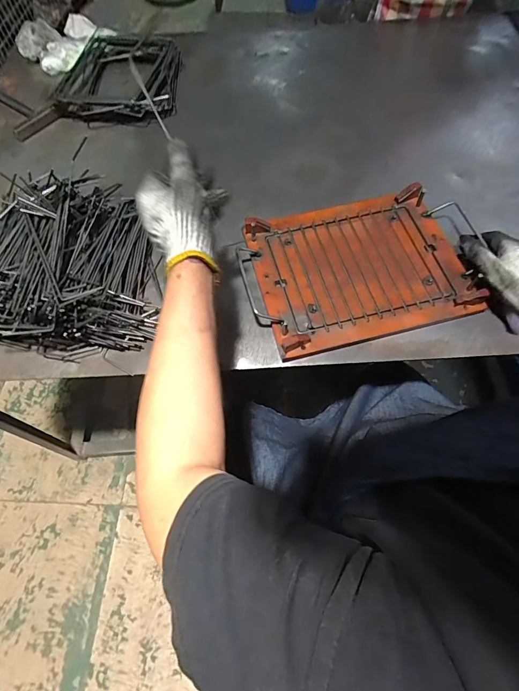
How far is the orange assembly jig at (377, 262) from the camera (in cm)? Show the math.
Endpoints: (247, 297), (452, 244)
True size ≈ 32.2 cm
Size in the image = √((452 - 247)² + (297 - 244)²) = 212 px
Focal length ≈ 370 px
Distance from the camera = focal length × true size / size in the image = 370 × 32.2 / 212 = 56.2 cm
